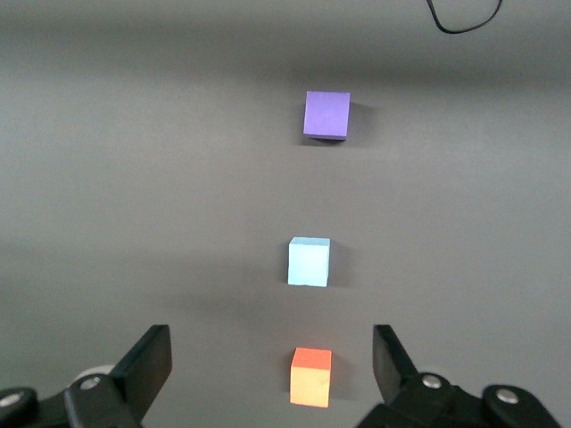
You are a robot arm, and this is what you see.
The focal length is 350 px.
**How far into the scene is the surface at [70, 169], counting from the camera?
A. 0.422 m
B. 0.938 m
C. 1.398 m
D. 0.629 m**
D

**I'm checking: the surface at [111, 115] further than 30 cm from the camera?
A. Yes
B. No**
A

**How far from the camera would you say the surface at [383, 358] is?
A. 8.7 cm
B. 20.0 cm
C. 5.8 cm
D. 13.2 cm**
D

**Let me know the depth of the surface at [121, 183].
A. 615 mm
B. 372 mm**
A

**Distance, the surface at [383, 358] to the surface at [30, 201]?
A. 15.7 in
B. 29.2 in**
B

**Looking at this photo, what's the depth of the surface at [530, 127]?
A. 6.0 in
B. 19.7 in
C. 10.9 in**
B

